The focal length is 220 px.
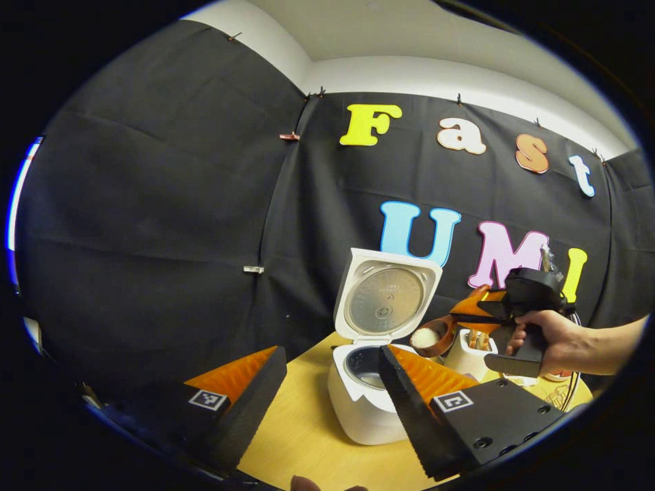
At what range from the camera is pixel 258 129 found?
83.0cm

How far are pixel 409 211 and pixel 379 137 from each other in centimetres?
44.2

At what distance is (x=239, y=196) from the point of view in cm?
83.5

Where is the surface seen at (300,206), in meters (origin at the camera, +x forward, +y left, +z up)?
(1.008, 0.127, 0.206)

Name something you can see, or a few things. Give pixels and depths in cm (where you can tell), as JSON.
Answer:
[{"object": "white chopstick holder", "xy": [467, 358], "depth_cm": 42.7}, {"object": "white rice cooker", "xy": [361, 408]}, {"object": "wooden spoon", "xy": [433, 335]}]

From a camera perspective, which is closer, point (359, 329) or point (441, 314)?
point (359, 329)

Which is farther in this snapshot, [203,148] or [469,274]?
[469,274]

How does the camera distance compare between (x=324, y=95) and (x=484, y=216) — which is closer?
(x=484, y=216)

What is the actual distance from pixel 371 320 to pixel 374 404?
0.830ft

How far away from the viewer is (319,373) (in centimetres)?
52.1

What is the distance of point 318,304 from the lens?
0.95m

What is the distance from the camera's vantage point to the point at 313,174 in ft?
3.16

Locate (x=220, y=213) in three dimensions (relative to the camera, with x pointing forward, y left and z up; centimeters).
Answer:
(76.4, 41.2, 14.2)

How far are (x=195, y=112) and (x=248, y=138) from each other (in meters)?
0.29

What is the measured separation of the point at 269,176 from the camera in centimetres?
96.1

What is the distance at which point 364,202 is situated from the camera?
35.46 inches

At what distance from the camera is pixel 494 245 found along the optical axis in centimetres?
70.7

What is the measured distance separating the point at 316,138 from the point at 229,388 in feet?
3.79
